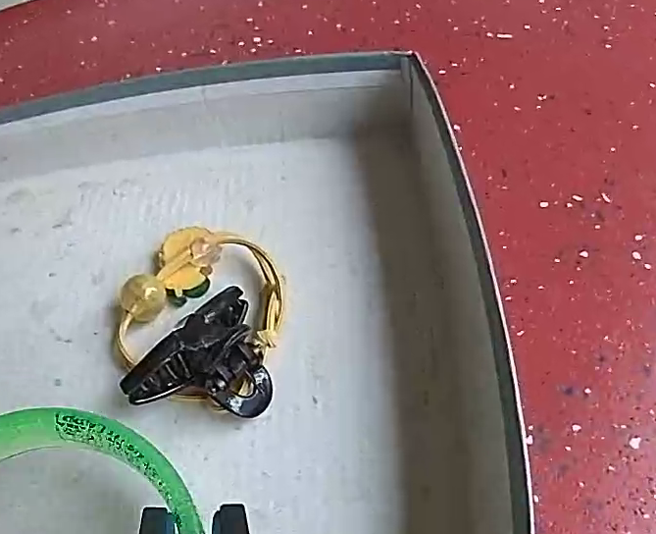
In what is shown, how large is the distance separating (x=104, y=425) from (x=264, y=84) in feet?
0.417

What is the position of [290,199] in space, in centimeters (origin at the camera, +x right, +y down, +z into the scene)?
(-1.2, -2.2, 19.9)

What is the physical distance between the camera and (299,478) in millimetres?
144

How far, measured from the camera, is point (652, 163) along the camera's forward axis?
0.693 feet

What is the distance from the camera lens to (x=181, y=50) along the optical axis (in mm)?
268

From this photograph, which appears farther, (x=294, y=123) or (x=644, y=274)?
(x=294, y=123)

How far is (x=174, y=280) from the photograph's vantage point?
0.173 meters

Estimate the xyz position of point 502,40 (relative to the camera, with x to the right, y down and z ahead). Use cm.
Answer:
(8.4, -10.5, 25.9)

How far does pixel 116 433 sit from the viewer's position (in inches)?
4.72

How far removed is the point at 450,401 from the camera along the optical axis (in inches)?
5.99

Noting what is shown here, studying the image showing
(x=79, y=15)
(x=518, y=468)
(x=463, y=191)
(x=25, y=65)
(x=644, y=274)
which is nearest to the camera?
(x=518, y=468)

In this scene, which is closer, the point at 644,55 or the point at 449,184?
the point at 449,184

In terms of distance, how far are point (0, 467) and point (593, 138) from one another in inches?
9.33

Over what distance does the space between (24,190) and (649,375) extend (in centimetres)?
22.8

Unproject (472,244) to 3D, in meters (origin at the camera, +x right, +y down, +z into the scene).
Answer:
(0.036, -0.006, 0.147)

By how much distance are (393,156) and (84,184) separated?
0.370 feet

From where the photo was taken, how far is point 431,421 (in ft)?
0.498

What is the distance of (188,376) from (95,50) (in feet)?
0.680

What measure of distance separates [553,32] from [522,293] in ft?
0.519

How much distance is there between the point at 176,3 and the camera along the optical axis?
0.988 ft

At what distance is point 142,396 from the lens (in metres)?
0.149

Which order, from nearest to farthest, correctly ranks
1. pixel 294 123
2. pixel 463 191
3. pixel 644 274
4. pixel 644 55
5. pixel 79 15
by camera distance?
pixel 463 191 < pixel 644 274 < pixel 294 123 < pixel 644 55 < pixel 79 15

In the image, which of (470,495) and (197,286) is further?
(197,286)
